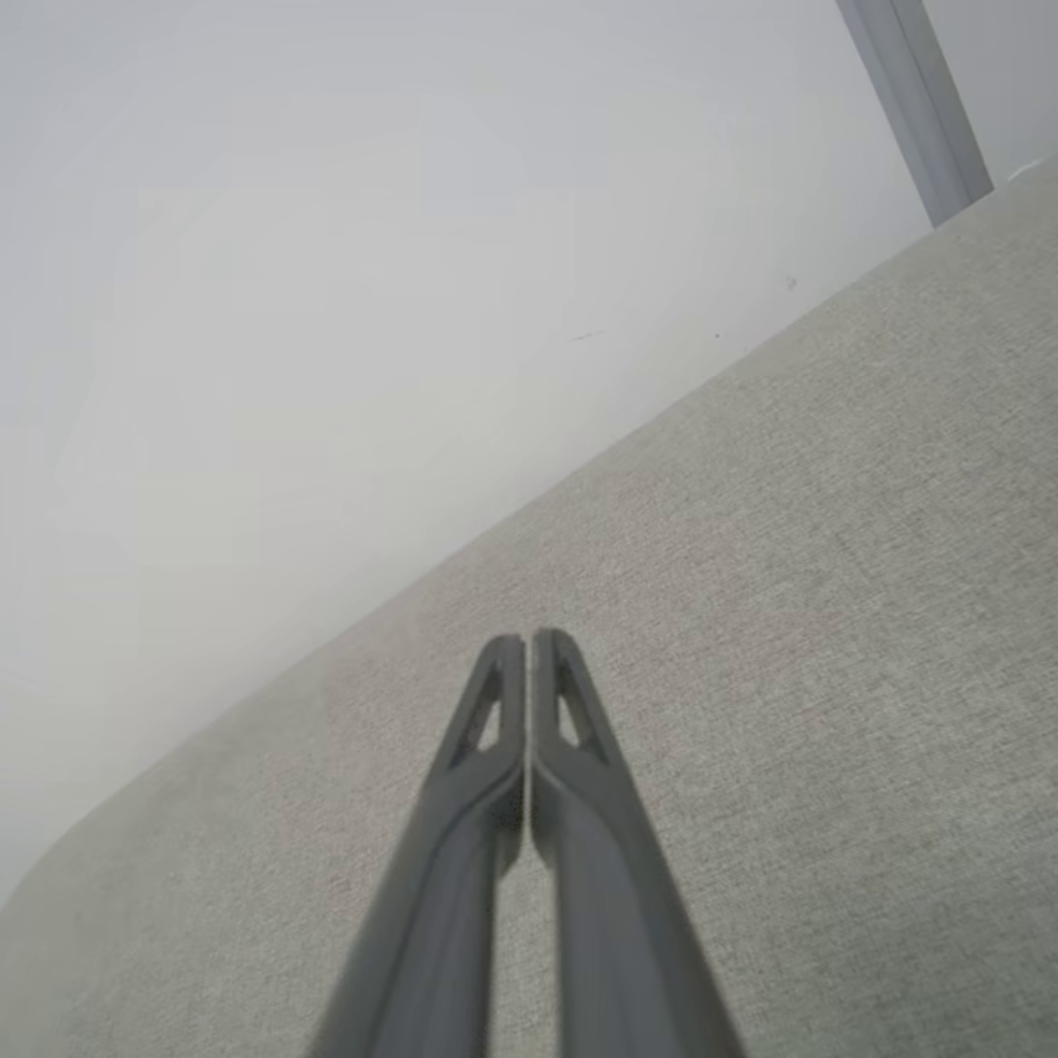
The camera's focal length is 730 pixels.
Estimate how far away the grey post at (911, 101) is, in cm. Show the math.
Physical size ≈ 4.9 cm
Endpoints: (885, 113), (954, 84)
Size in the image = √((954 - 885)² + (113 - 84)²) = 75 px
Depth = focal length × physical size / size in the image = 730 × 4.9 / 75 = 47.7 cm
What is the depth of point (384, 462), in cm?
53.4
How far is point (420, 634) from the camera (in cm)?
39.7
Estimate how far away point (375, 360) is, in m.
0.508
